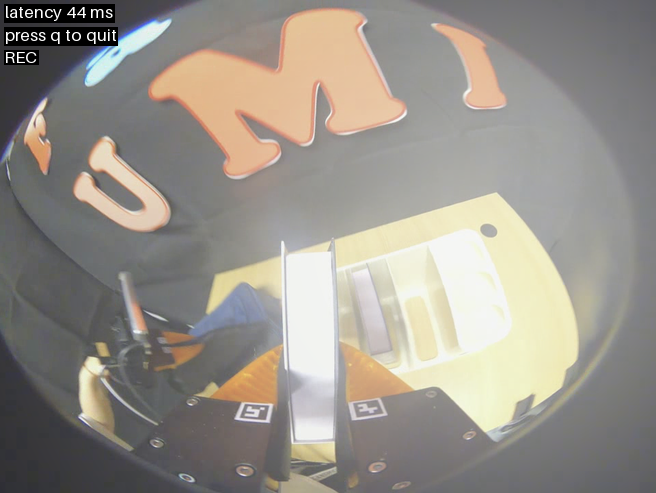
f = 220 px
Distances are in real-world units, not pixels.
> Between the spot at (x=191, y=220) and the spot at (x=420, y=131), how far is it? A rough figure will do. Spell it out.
fifty-seven centimetres
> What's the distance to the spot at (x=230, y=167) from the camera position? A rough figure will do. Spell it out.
thirty-six centimetres
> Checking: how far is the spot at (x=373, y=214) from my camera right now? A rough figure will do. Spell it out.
fifty-nine centimetres
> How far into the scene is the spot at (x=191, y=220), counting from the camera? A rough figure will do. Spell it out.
forty-five centimetres
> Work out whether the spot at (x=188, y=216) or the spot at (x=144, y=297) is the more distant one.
the spot at (x=144, y=297)
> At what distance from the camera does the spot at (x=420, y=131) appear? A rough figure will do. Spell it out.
thirty-six centimetres
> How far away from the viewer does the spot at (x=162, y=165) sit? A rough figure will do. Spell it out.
thirty-one centimetres
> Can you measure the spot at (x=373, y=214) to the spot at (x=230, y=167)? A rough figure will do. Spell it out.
thirty-nine centimetres
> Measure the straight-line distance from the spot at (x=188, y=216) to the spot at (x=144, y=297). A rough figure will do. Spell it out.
forty-three centimetres
